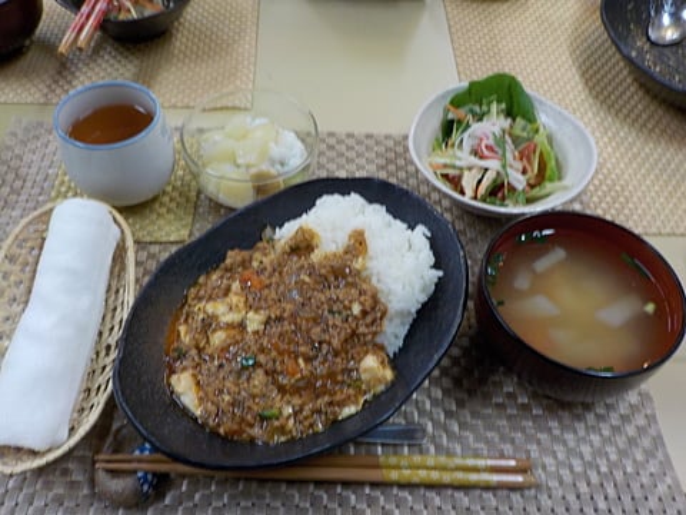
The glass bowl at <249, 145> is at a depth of 64 cm.
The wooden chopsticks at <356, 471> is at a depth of 52 cm.
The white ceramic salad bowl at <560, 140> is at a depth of 66 cm.
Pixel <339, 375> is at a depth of 53 cm.
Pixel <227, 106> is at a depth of 70 cm.
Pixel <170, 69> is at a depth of 76 cm.
